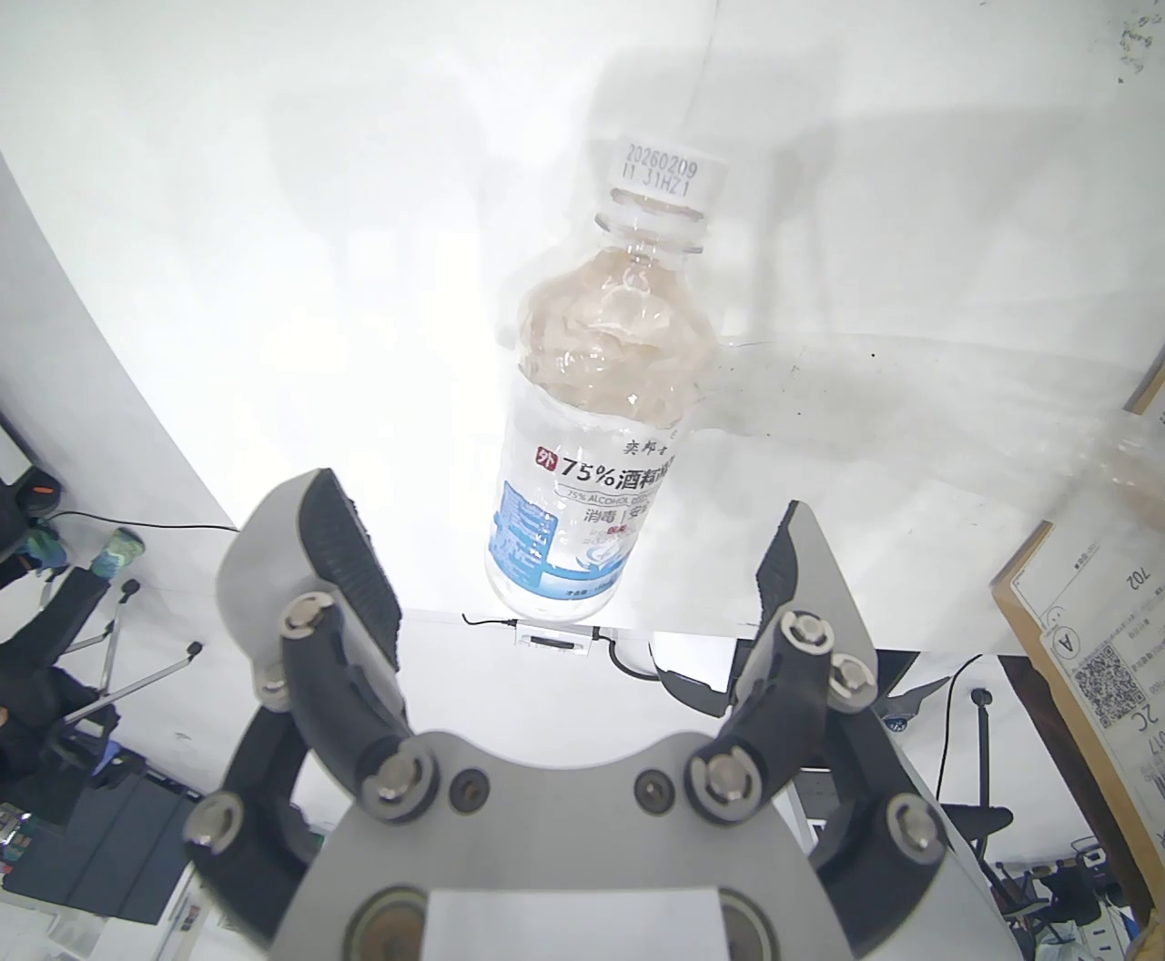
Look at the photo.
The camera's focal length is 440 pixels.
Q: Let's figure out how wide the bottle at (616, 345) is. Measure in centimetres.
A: 5.6
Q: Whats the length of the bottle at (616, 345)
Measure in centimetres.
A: 17.0
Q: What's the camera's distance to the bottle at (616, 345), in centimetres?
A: 12.0
